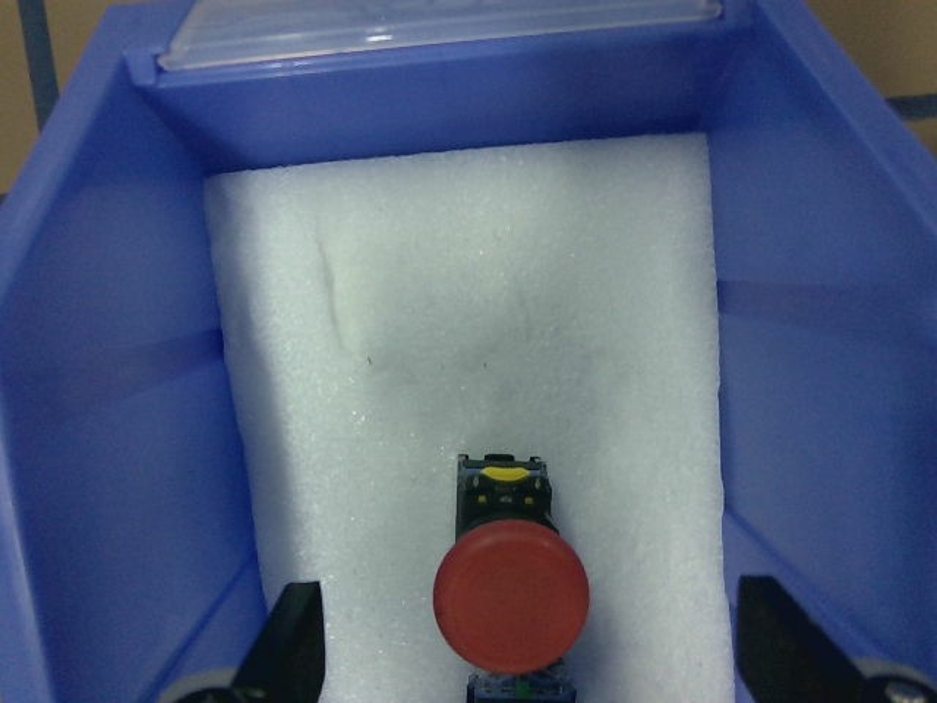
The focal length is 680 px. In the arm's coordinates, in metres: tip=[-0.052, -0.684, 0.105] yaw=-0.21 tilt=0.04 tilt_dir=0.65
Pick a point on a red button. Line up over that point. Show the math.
Red button: pixel (511, 588)
Going straight down, the gripper lands at: (522, 586)
Error right in the image ~ -0.003 m
Error up in the image ~ -0.001 m
Image right, in the arm's axes = (cos(yaw), sin(yaw)) = (cos(-0.21), sin(-0.21)) = (0.978, -0.208)
Image up, in the arm's axes = (-sin(yaw), cos(yaw)) = (0.208, 0.978)
Move = error right * image right + error up * image up = -0.003 * (0.978, -0.208) + (-0.001) * (0.208, 0.978) = (-0.003, 0.000) m
Goal = tip + move = (-0.052, -0.684) + (-0.003, 0.000) = (-0.055, -0.684) m
Distance to move = sqrt((-0.003)**2 + 0.000**2) = 0.003 m
Lined up before moving (within 0.02 m)? 0.003 < 0.02, so yes
